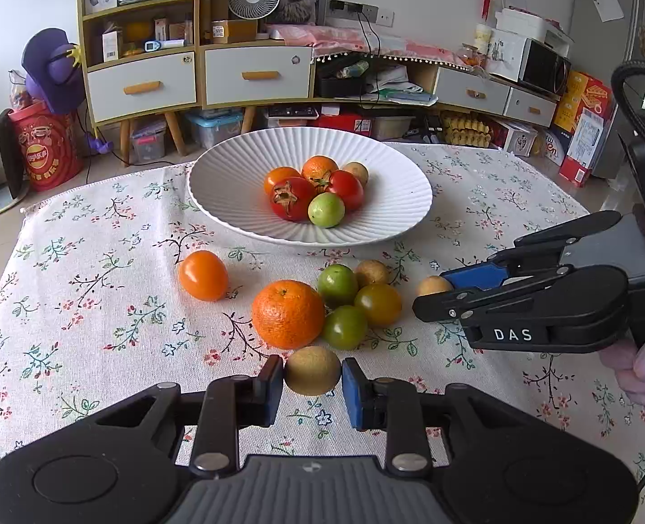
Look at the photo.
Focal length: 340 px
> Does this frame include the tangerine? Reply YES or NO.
YES
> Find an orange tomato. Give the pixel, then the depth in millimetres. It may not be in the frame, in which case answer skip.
(202,275), 204 millimetres
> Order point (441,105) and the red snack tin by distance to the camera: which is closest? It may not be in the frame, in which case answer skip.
the red snack tin
